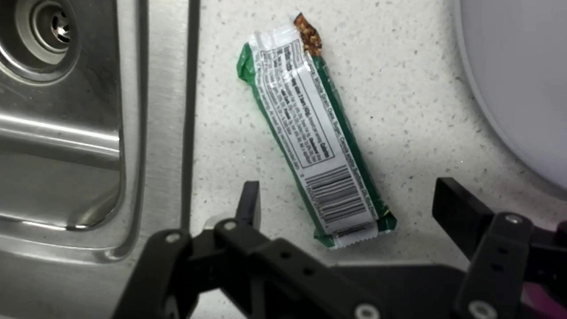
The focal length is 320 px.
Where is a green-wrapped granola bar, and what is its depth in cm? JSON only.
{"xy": [282, 67], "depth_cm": 16.6}
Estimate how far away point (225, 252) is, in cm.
10.9
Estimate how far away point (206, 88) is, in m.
0.194
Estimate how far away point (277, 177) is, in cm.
20.8
